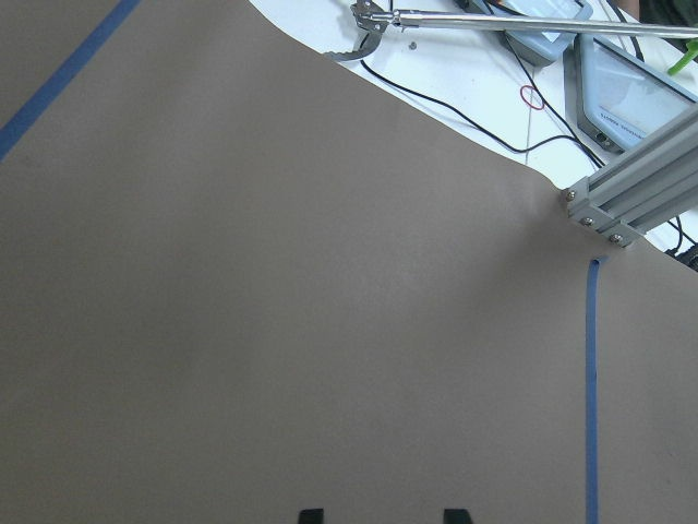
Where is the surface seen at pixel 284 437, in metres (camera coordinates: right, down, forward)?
(-0.033, 0.087, 0.257)

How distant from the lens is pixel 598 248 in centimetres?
43.5

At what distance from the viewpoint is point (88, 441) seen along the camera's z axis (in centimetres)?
22.2

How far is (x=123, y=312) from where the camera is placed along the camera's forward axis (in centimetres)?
25.2

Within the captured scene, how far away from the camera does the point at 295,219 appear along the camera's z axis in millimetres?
319

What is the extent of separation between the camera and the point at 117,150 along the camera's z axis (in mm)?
288

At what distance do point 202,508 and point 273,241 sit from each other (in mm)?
147

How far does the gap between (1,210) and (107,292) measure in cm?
6.5

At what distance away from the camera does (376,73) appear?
577 mm

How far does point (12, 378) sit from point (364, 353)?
0.569 feet

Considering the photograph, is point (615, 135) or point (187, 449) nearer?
point (187, 449)

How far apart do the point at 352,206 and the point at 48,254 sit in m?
0.180

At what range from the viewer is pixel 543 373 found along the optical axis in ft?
1.147

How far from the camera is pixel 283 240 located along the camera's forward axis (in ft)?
1.011

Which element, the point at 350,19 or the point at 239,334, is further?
the point at 350,19

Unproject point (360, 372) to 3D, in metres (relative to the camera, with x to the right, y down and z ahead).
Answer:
(0.006, 0.062, 0.290)

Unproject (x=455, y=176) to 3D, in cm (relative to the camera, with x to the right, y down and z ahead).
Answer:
(8.3, -7.0, 39.9)

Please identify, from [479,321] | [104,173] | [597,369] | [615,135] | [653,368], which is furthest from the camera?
[615,135]

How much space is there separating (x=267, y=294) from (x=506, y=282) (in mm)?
183

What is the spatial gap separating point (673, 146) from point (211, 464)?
0.358 metres

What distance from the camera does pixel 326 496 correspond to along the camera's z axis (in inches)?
10.01

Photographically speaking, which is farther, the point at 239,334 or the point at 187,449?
the point at 239,334

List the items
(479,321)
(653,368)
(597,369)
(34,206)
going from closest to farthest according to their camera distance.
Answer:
(34,206) < (479,321) < (597,369) < (653,368)
